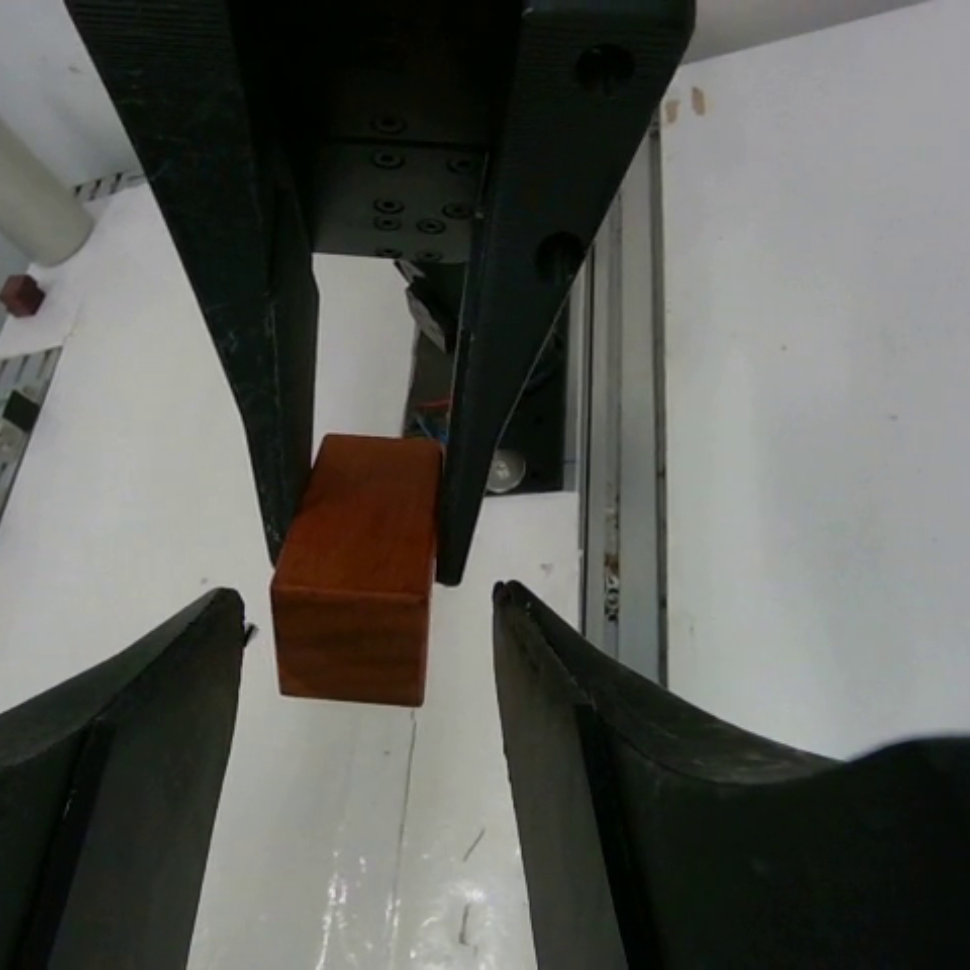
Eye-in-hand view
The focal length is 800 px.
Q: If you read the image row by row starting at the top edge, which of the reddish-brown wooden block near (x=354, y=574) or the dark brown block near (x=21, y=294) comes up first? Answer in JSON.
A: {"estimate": "the dark brown block"}
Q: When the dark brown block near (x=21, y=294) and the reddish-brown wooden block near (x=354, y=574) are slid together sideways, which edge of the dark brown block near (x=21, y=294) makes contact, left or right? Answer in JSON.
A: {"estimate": "right"}
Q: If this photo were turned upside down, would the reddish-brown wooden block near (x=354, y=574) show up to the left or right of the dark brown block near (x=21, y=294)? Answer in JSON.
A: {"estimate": "left"}
